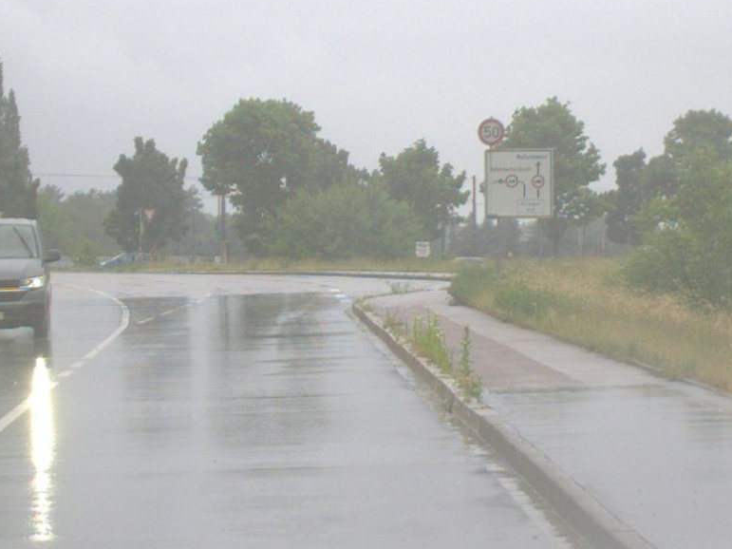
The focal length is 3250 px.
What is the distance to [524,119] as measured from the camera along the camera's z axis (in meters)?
71.5

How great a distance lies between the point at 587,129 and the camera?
234ft

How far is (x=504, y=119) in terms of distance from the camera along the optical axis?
71171mm

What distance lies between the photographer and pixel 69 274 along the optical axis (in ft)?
170
